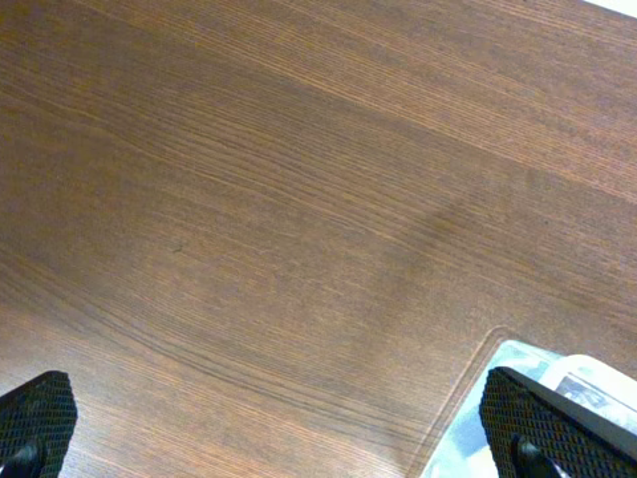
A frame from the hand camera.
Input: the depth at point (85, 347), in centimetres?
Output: Approximately 36.9 cm.
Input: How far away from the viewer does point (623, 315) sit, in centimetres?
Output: Approximately 38.9 cm.
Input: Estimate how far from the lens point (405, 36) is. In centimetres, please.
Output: Approximately 38.4 cm.
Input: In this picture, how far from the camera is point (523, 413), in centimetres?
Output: Approximately 8.4 cm.
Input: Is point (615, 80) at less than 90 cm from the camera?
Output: Yes.
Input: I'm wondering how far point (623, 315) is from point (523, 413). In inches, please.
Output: Approximately 14.9 in.
